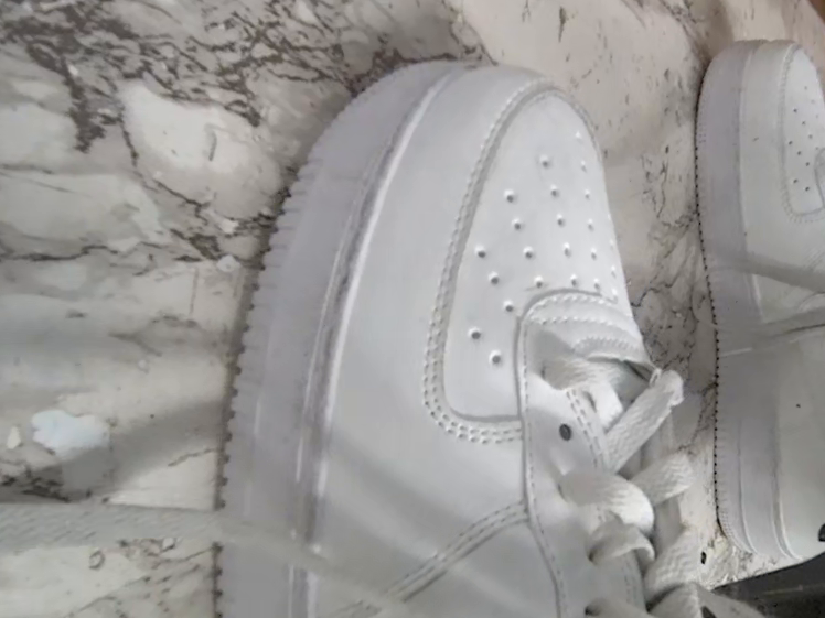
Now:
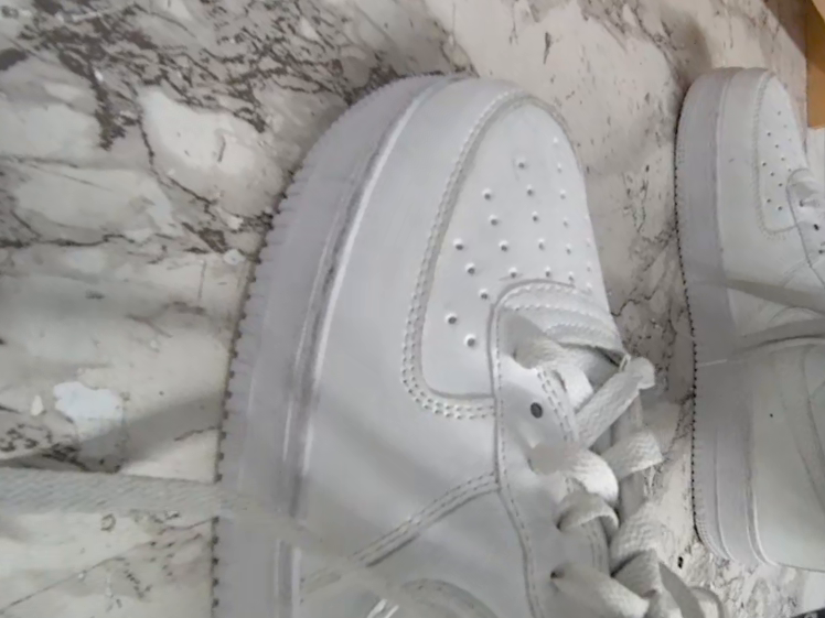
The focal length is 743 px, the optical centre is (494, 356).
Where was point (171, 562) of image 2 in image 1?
[168, 597]
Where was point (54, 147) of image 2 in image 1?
[25, 151]
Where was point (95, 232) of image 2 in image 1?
[73, 244]
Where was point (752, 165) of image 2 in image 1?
[777, 144]
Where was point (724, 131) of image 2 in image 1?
[747, 108]
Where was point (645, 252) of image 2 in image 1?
[666, 238]
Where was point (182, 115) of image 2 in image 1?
[168, 110]
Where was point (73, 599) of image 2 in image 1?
out of view
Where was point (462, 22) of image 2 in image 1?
out of view
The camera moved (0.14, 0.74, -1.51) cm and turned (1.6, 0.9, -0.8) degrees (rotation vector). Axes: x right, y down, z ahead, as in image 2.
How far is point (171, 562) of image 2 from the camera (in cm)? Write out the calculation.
Match in image 1: (168, 597)
Lens distortion: small, but non-square pixels can throw off triangulation
Depth by eye ≈ 17.2 cm
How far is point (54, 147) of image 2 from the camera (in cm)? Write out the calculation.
Match in image 1: (25, 151)
Lens distortion: small, but non-square pixels can throw off triangulation
Depth by eye ≈ 15.3 cm
